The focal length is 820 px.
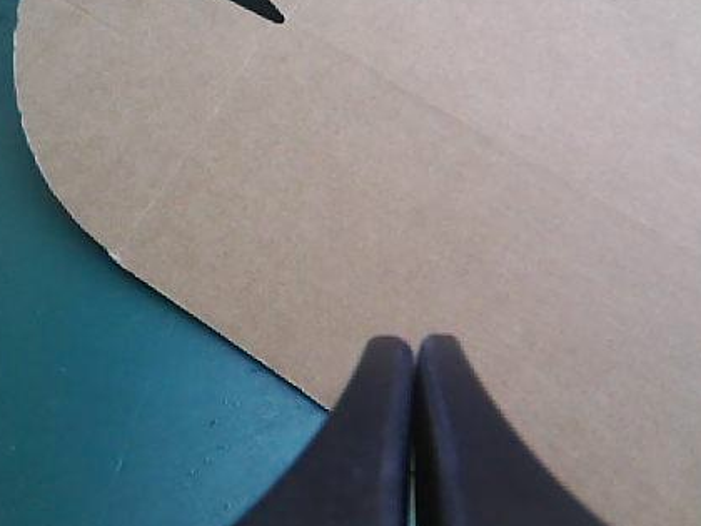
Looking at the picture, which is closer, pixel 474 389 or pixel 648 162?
pixel 474 389

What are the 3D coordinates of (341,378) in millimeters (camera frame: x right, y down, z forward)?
(-3, 36, 268)

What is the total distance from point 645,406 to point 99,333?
0.578ft

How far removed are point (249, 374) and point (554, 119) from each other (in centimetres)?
14.8

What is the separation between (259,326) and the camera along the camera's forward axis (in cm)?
27.6

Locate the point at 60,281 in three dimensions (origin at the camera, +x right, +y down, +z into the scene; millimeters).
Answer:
(-97, 6, 287)

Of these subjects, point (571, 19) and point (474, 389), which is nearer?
point (474, 389)

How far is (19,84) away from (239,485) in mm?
179

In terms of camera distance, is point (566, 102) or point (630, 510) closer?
point (630, 510)

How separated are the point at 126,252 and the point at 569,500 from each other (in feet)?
0.764

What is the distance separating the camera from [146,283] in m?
0.287

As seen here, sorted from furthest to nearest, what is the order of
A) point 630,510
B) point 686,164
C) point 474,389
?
point 686,164, point 630,510, point 474,389

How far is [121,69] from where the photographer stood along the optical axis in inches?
12.80

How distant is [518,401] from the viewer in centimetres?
26.3

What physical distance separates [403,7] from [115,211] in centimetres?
14.2

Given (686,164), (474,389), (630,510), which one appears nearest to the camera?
(474,389)

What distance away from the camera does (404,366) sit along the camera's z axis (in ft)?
0.353

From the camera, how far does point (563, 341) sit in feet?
0.888

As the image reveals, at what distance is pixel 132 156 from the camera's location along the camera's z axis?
1.007 feet

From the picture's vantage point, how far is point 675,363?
10.48 inches

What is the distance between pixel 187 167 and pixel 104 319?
0.202 ft

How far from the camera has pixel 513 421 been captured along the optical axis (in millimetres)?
260

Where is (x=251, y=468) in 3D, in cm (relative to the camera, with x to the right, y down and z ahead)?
(-2.9, 6.1, 25.8)
